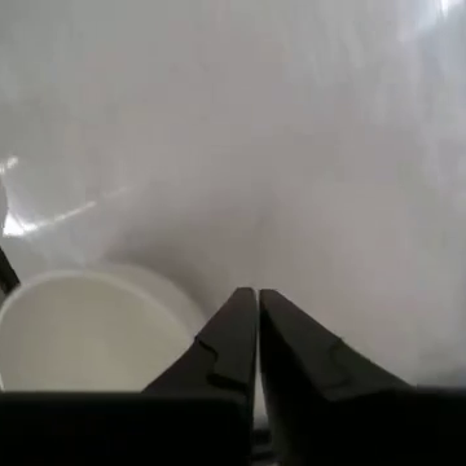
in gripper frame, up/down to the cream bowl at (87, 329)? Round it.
Down 11 centimetres.
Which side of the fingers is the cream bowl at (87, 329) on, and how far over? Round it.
Left 10 centimetres.
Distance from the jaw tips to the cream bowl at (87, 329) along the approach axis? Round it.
Around 16 centimetres.
